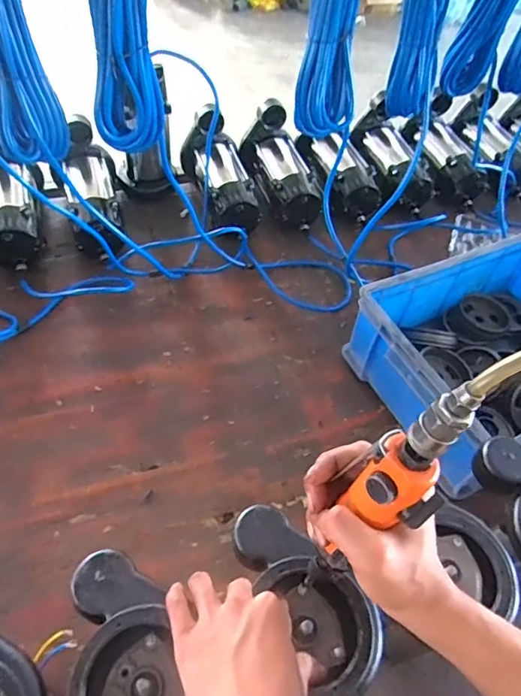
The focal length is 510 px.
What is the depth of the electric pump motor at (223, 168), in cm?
99.3
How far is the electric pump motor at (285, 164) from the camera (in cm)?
103.1
